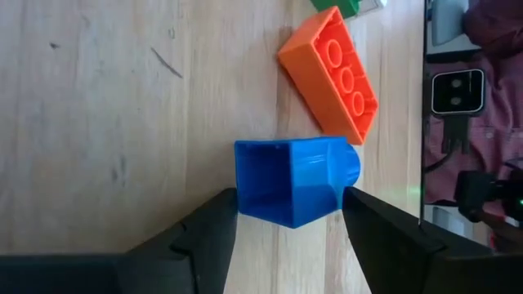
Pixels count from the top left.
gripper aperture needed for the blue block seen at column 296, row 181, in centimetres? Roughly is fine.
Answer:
approx. 3 centimetres
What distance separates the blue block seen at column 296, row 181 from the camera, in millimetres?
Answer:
approx. 93 millimetres
